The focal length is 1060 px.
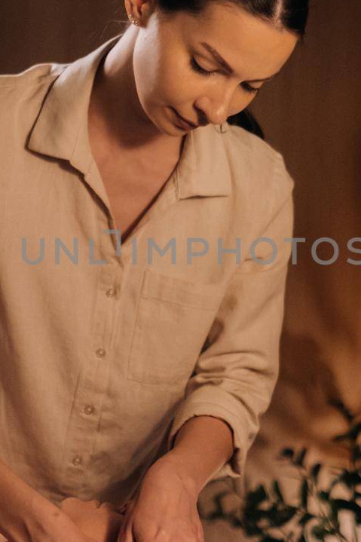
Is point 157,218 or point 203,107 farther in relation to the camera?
point 157,218

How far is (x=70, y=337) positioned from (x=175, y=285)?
0.60ft

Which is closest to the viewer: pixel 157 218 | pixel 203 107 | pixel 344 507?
pixel 203 107

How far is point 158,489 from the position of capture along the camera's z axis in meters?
1.39

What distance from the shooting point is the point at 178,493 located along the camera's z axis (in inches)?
55.5

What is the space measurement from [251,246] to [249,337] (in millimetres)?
148

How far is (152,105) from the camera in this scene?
145 centimetres

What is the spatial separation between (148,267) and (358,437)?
1.72 m

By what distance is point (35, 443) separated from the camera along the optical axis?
1.68 meters

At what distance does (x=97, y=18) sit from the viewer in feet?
8.87

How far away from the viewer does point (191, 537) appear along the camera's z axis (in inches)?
54.1

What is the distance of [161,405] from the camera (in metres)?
1.72

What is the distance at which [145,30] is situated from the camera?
4.77 feet

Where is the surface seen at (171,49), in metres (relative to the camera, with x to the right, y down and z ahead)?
(-0.01, -0.29, 1.39)

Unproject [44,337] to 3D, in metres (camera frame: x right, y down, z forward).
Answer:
(-0.21, 0.10, 1.64)

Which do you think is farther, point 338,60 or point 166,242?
point 338,60

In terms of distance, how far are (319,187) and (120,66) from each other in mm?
1557

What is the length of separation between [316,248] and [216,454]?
64.0 inches

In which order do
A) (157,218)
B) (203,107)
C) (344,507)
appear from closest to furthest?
(203,107) → (157,218) → (344,507)

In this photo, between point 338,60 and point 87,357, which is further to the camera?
point 338,60

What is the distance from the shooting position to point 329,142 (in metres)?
3.05

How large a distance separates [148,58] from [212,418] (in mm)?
539

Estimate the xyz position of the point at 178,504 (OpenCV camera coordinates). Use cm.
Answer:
(0, 31, 140)
